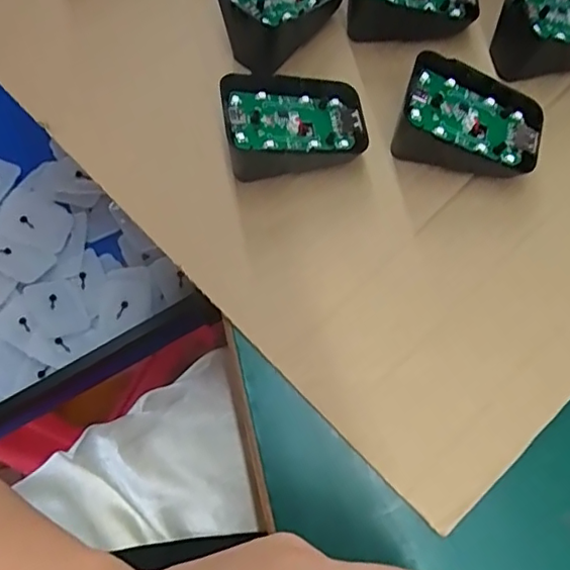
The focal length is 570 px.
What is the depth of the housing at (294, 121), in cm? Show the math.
Edges: (224, 127), (366, 127)
True size ≈ 7.0 cm
Size in pixels = 366 − 224 = 142 px
Distance = focal length × true size / size in pixels = 570 × 7.0 / 142 = 28.1 cm
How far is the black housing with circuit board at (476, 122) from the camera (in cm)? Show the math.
Edges: (403, 102), (540, 141)
True size ≈ 7.0 cm
Size in pixels = √((540 − 403)² + (141 − 102)²) = 142 px
Distance = focal length × true size / size in pixels = 570 × 7.0 / 142 = 28.1 cm
